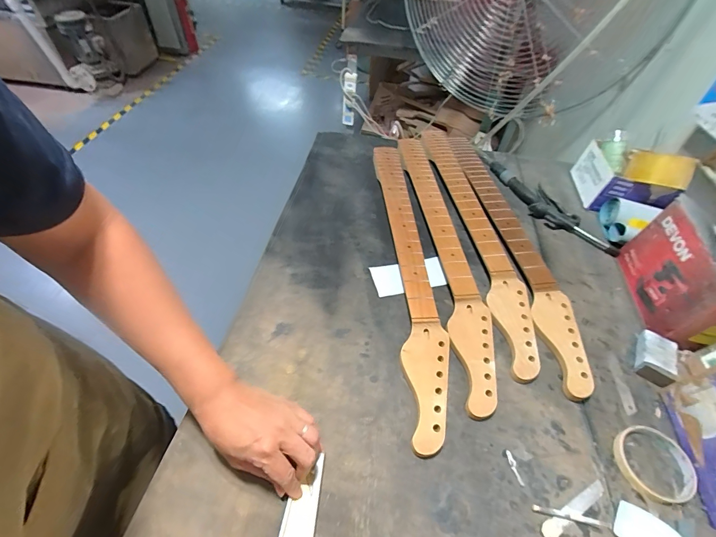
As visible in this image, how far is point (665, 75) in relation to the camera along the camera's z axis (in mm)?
886

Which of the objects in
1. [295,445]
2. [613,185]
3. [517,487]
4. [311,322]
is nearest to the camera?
[295,445]

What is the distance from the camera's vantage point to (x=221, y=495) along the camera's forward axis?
1.264 ft

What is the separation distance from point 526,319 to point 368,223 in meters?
0.330

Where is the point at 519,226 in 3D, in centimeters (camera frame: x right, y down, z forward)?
(31.7, -8.2, 67.1)

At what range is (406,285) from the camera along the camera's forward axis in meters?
0.569

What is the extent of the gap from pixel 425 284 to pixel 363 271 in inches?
4.49

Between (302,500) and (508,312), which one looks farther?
(508,312)

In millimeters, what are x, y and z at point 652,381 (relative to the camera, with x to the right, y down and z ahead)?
(428, 165, 497)

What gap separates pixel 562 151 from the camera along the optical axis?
1.157 meters

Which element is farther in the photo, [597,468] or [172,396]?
[172,396]

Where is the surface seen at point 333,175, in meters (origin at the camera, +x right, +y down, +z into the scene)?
(-0.055, -0.212, 0.784)

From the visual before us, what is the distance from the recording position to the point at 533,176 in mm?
826

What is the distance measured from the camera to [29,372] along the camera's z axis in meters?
0.270

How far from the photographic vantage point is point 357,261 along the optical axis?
62.5 cm

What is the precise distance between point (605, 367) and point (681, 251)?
213mm

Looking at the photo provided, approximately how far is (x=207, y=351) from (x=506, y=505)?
0.390 meters

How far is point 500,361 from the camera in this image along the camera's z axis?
0.513 metres

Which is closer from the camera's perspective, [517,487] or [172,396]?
[517,487]

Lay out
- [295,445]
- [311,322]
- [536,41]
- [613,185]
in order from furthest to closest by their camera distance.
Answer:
1. [536,41]
2. [613,185]
3. [311,322]
4. [295,445]

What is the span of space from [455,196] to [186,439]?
625 mm

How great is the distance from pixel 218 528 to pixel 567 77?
1.289 metres

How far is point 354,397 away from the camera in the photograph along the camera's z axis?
473 mm
